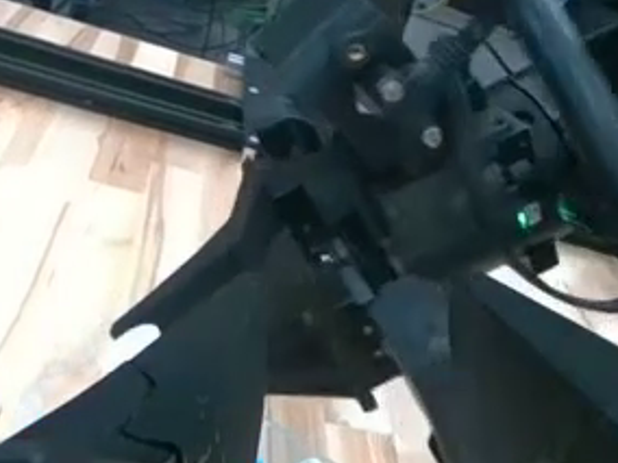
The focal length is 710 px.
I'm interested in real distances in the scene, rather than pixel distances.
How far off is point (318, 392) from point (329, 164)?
2.89 inches

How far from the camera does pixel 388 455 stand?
0.423 metres

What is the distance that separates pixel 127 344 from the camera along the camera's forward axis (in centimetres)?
25.3

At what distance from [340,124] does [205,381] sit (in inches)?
5.14

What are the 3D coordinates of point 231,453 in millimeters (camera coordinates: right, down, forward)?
(-8, 24, 77)

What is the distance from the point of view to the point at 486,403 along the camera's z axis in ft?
0.304

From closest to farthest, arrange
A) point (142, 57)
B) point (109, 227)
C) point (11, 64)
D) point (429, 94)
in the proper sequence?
point (429, 94)
point (109, 227)
point (11, 64)
point (142, 57)

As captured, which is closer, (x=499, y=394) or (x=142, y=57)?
(x=499, y=394)

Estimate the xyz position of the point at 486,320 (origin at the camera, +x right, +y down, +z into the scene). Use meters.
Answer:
(0.022, 0.011, 0.091)

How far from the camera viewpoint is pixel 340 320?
0.206 metres

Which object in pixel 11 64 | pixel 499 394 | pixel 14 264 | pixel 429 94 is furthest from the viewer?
pixel 11 64

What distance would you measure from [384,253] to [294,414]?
247 millimetres

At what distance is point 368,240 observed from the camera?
0.666 ft

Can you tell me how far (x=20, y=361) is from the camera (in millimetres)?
383

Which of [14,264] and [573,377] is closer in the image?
[573,377]

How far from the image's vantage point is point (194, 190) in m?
0.574

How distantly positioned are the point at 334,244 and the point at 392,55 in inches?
2.27

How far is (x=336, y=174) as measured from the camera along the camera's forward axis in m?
0.206

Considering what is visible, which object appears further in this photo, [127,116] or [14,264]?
[127,116]

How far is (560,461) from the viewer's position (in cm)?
7.4

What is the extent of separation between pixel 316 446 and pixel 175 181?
256 mm

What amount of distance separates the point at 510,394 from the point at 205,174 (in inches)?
20.85

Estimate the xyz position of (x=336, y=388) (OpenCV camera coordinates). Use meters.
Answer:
(0.008, 0.048, 0.223)
